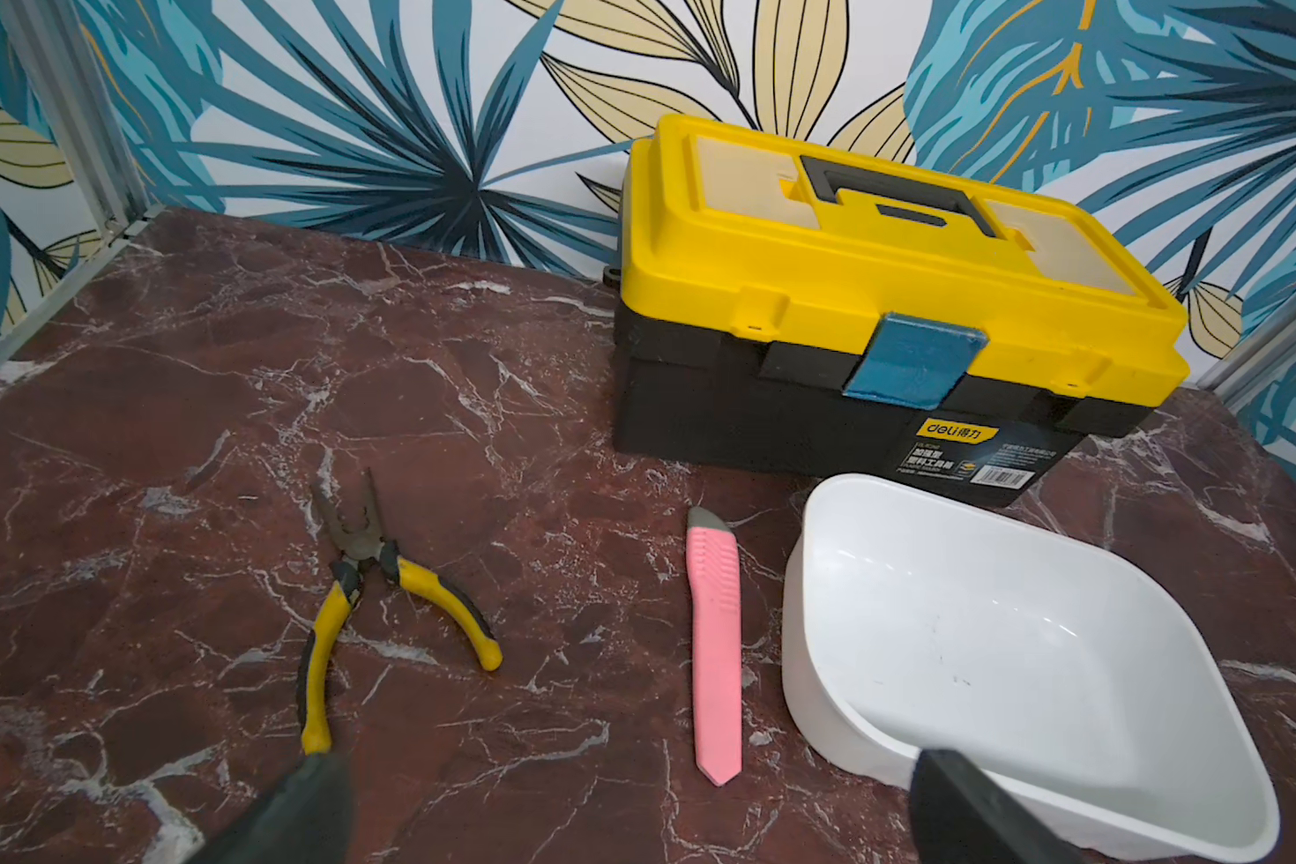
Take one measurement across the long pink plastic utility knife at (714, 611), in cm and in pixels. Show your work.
Physical size ≈ 15.3 cm
Edges: (710, 511), (722, 784)
Apparent size = √((722 - 710)² + (784 - 511)²) = 273 px
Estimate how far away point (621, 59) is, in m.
0.484
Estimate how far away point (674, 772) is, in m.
0.309
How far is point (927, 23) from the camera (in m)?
0.473
